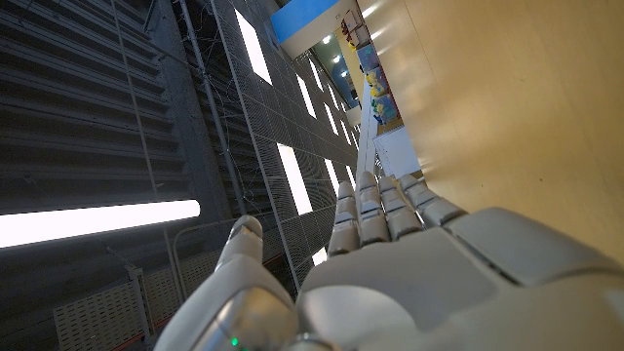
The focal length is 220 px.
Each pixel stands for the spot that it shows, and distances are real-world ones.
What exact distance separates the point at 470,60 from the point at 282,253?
3047 millimetres

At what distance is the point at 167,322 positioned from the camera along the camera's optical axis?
1.55 m

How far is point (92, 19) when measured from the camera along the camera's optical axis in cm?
210.2

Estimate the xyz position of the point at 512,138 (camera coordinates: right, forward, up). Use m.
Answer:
(0.244, 0.265, 0.054)

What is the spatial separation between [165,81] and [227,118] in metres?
0.81

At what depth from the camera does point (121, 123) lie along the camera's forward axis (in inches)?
77.61

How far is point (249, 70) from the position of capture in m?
3.09

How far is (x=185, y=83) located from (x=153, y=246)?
187.0 centimetres

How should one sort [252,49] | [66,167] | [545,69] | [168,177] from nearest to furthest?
[545,69], [66,167], [168,177], [252,49]

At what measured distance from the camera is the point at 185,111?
257.8 cm

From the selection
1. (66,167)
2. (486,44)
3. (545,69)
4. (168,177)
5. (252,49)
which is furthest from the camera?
(252,49)

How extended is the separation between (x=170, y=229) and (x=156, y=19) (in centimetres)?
257.7

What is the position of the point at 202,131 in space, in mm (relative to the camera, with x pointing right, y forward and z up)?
(-1341, 2609, 617)

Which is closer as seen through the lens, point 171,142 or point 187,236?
point 187,236

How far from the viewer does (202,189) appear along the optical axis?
96.26 inches

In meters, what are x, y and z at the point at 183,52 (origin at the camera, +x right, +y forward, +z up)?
(-1.681, 2.804, 1.604)

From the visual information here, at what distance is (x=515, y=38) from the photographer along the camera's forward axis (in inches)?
8.12

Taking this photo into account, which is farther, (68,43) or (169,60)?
(169,60)

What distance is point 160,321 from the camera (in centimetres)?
151.4

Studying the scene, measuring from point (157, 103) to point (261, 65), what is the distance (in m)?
1.65

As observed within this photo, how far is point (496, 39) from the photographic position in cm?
23.2

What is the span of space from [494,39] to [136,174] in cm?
240.7

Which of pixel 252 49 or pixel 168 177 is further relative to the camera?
pixel 252 49
